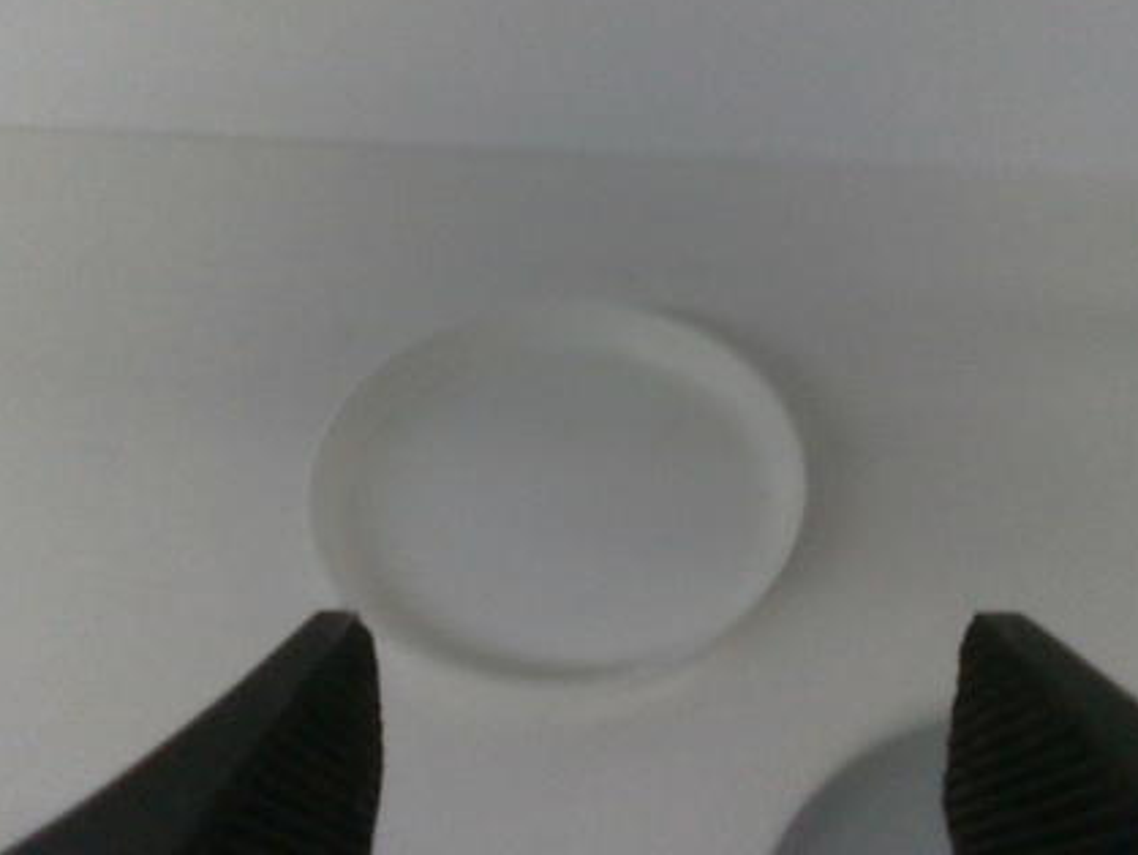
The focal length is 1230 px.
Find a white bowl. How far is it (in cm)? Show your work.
Pixel: (562, 480)
Edges: (314, 491), (807, 491)
Size in the image = 807 - 314 = 493 px
Actual size ~ 18.5 cm
Distance = focal length * actual size / size in the image = 1230 * 18.5 / 493 = 46.2 cm
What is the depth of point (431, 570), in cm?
44.7
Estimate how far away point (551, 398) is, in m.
0.505
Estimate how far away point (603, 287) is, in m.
0.553
